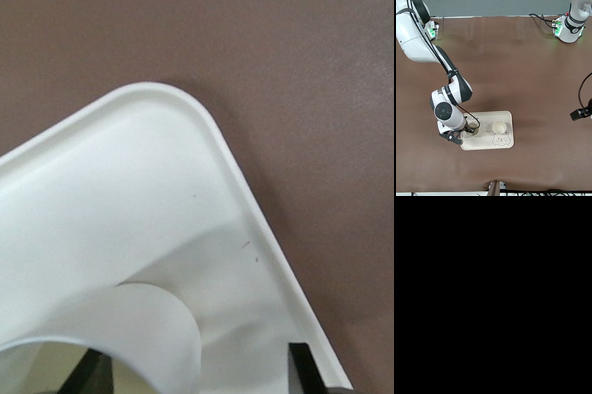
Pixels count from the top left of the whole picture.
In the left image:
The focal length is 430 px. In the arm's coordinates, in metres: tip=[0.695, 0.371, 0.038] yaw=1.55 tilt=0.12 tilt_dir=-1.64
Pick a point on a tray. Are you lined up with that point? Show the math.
Tray: at (92, 192)
Where the gripper would land: (198, 359)
Offset right in the picture ≈ -0.053 m
Offset up in the picture ≈ 0.062 m
Picture right, in the arm's axes = (cos(yaw), sin(yaw)) = (cos(1.55), sin(1.55)) = (0.021, 1.000)
Picture up, in the arm's axes = (-sin(yaw), cos(yaw)) = (-1.000, 0.021)
Move = offset right · picture right + offset up · picture up = -0.053 · (0.021, 1.000) + 0.062 · (-1.000, 0.021) = (-0.063, -0.052) m
New position = tip + move = (0.695, 0.371) + (-0.063, -0.052) = (0.632, 0.319) m
Length of the move = √((-0.063)² + (-0.052)²) = 0.082 m
Lined up (within 0.02 m)? 0.082 ≥ 0.02, so no
